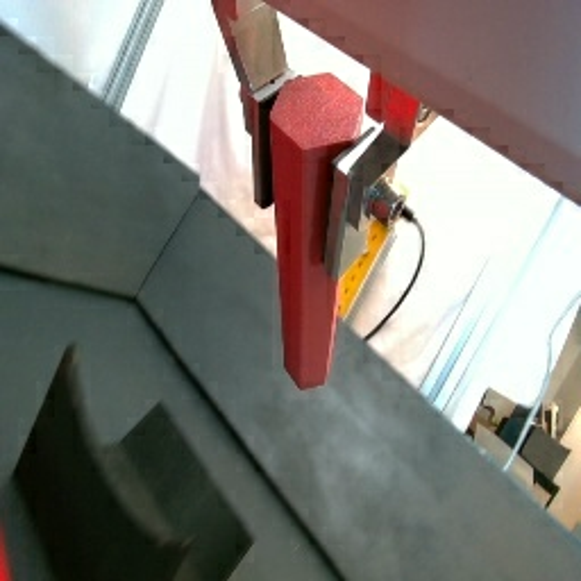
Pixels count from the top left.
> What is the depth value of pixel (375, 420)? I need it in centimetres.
~43.2 cm
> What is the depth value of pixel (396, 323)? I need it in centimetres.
~57.4 cm
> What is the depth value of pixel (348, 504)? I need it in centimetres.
~37.8 cm
